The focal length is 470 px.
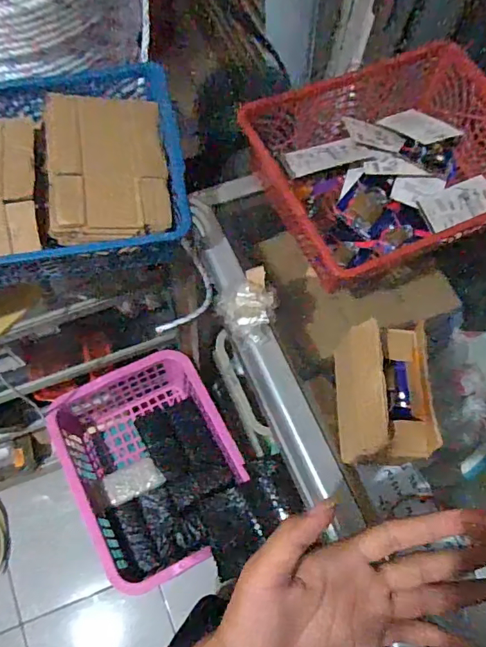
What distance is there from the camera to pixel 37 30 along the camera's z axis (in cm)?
51.4

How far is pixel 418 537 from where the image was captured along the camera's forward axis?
25.9 cm

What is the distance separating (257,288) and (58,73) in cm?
32.8

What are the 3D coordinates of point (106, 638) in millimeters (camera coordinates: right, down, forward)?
(-457, 1054, 1416)

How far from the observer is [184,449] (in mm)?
955

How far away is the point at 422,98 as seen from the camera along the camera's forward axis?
2.049 ft

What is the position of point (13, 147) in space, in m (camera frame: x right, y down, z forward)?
(-0.240, -0.179, 0.510)

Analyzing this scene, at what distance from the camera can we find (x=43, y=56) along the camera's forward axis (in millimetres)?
537

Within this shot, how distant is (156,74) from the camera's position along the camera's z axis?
566 millimetres

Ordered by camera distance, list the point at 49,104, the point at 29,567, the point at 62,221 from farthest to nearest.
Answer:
1. the point at 29,567
2. the point at 49,104
3. the point at 62,221

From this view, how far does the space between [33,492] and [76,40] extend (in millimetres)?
1187

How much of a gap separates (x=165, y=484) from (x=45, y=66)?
710 mm

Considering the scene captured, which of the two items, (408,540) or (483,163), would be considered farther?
(483,163)

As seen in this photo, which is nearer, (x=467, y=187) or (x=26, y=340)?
(x=467, y=187)

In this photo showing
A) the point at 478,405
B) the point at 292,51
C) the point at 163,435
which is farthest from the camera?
the point at 163,435

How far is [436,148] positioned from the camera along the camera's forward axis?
1.937 feet

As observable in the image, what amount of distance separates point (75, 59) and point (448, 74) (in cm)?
42.7

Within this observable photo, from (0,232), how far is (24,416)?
0.788 metres

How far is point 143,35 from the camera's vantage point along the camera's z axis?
611mm

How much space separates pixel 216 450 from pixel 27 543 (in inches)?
29.43

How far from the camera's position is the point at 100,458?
0.985 m

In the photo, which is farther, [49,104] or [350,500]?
[49,104]

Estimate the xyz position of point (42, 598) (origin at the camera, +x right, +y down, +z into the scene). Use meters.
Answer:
(-0.577, 0.793, 1.231)
